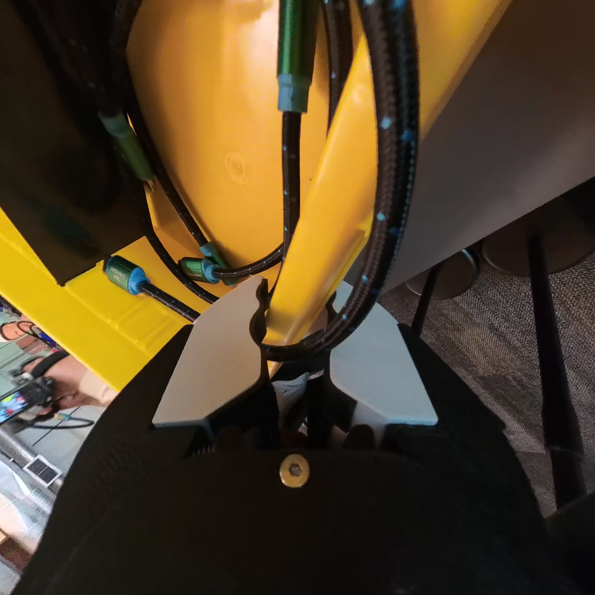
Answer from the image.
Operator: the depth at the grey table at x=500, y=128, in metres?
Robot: I'd estimate 0.074 metres.
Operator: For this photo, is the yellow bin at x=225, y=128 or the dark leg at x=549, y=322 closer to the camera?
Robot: I'd say the yellow bin.
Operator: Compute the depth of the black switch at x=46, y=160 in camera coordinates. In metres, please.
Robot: Roughly 0.131 metres from the viewpoint.
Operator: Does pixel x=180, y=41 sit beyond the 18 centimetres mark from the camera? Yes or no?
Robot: No.
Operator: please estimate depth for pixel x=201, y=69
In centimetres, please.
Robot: Pixel x=201, y=69 sits about 11.1 centimetres away.
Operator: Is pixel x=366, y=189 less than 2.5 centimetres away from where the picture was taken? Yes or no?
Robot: No.
